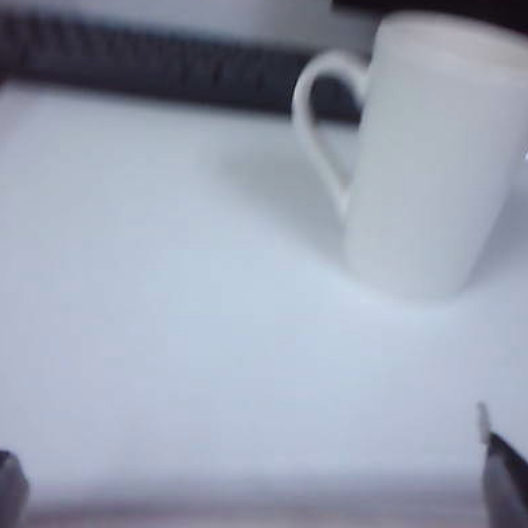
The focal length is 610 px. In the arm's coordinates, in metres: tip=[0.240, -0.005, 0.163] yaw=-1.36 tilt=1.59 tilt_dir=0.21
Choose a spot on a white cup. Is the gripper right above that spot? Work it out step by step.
White cup: at (436, 158)
Where the gripper would land: below the picture
Gap right in the picture: about 0.067 m
Gap up in the picture: about 0.181 m
Picture right, in the arm's axes = (cos(yaw), sin(yaw)) = (cos(-1.36), sin(-1.36)) = (0.209, -0.978)
Picture up, in the arm's axes = (-sin(yaw), cos(yaw)) = (0.978, 0.209)
Move = gap right * picture right + gap up * picture up = 0.067 * (0.209, -0.978) + 0.181 * (0.978, 0.209) = (0.191, -0.028) m
Goal = tip + move = (0.240, -0.005) + (0.191, -0.028) = (0.431, -0.033) m
Distance to move = sqrt(0.191^2 + (-0.028)^2) = 0.193 m
Lined up (within 0.02 m)? 0.193 >= 0.02, so no
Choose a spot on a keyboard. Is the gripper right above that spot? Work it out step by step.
Keyboard: at (136, 55)
Where the gripper would land: below the picture
Gap right in the picture: about -0.121 m
Gap up in the picture: about 0.422 m
Picture right, in the arm's axes = (cos(yaw), sin(yaw)) = (cos(-1.36), sin(-1.36)) = (0.209, -0.978)
Picture up, in the arm's axes = (-sin(yaw), cos(yaw)) = (0.978, 0.209)
Move = gap right * picture right + gap up * picture up = -0.121 * (0.209, -0.978) + 0.422 * (0.978, 0.209) = (0.387, 0.207) m
Goal = tip + move = (0.240, -0.005) + (0.387, 0.207) = (0.627, 0.202) m
Distance to move = sqrt(0.387^2 + 0.207^2) = 0.439 m
Lined up (within 0.02 m)? 0.439 >= 0.02, so no
